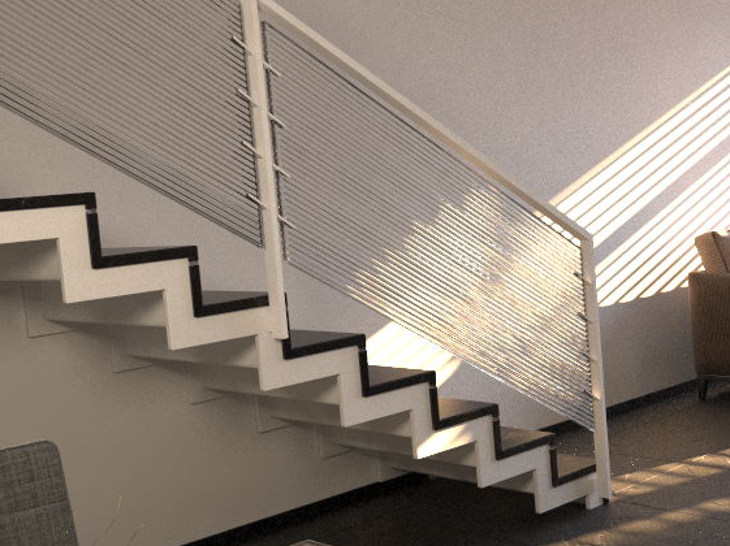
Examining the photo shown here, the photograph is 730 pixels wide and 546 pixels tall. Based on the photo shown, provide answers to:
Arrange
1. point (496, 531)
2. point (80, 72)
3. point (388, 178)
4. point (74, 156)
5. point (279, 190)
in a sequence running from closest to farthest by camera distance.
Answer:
1. point (80, 72)
2. point (279, 190)
3. point (388, 178)
4. point (74, 156)
5. point (496, 531)

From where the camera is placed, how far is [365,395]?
364cm

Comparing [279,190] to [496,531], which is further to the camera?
[496,531]

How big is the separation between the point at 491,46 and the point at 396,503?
84.7 inches

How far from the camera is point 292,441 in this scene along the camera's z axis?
181 inches

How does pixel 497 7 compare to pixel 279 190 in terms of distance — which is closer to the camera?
pixel 279 190

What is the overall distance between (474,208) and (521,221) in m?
0.24

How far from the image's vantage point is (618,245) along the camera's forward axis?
601cm

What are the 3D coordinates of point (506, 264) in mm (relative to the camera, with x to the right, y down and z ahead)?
(496, -30, 4012)

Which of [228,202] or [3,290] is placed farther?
[3,290]

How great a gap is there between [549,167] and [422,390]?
7.09 ft

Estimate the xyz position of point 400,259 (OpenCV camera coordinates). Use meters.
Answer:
(0.11, -0.04, 3.68)

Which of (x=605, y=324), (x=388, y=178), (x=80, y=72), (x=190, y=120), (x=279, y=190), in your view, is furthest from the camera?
(x=605, y=324)

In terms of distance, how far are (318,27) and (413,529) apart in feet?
6.65

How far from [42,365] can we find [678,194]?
3.84 m

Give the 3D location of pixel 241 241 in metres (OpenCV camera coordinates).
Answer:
(-0.47, -0.12, 4.43)

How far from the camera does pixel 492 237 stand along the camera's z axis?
396cm

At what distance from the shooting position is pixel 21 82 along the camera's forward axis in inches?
112

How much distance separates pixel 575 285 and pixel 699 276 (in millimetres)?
2018

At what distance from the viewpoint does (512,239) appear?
4.03m

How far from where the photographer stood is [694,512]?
13.9ft

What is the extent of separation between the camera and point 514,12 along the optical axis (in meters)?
5.46

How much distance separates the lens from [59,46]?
2.91m
